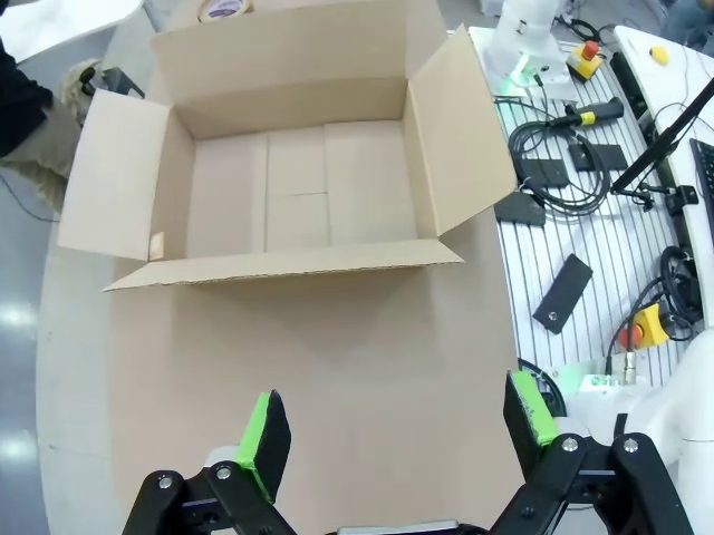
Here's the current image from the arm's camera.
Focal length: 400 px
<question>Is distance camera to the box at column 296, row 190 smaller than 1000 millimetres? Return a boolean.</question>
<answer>True</answer>
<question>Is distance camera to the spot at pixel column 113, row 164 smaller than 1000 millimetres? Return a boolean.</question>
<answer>True</answer>
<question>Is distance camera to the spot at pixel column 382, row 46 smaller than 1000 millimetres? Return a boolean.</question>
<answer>True</answer>
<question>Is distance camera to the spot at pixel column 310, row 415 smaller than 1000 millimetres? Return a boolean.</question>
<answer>True</answer>
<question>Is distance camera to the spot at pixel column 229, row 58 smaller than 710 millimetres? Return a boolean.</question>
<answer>True</answer>
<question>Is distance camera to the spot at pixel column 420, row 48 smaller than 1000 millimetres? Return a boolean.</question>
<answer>True</answer>
